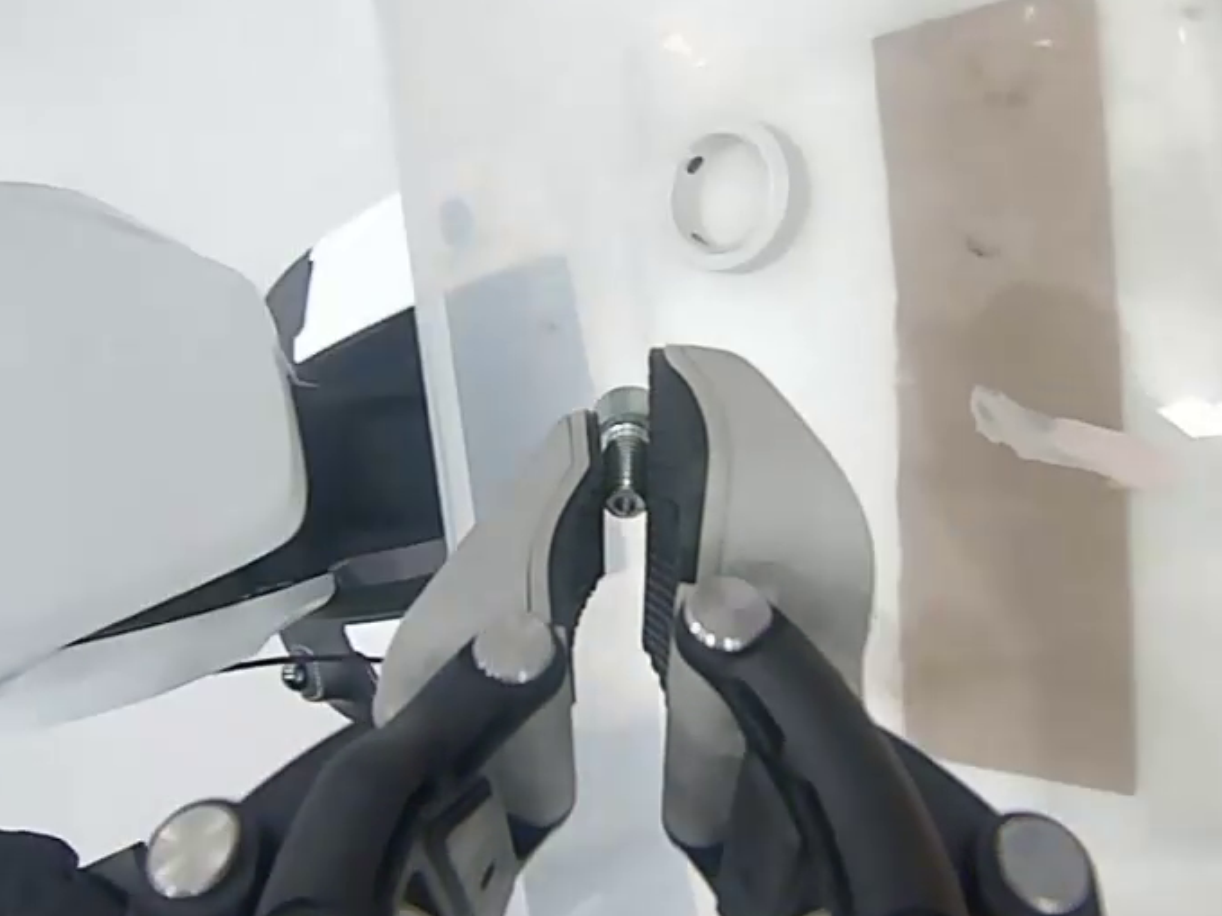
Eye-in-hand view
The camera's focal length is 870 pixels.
Based on the photo, the length of the brown cardboard sheet seen at [1015, 558] is estimated at 0.22 m.
